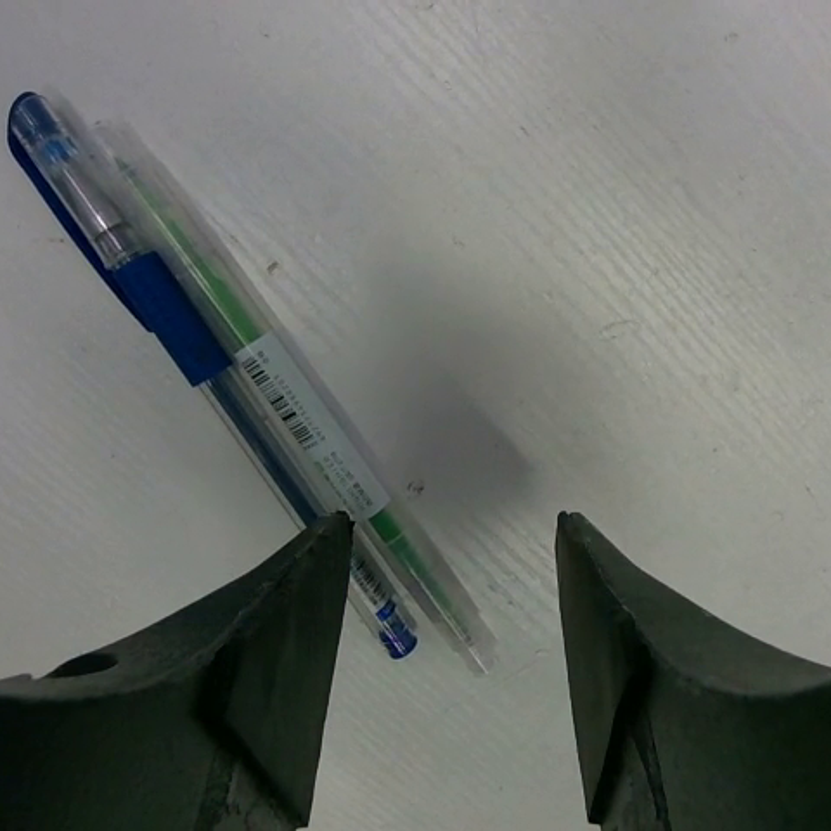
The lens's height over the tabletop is 15.7 cm.
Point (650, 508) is 0.0 cm above the tabletop.
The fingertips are 2.0 cm off the tabletop.
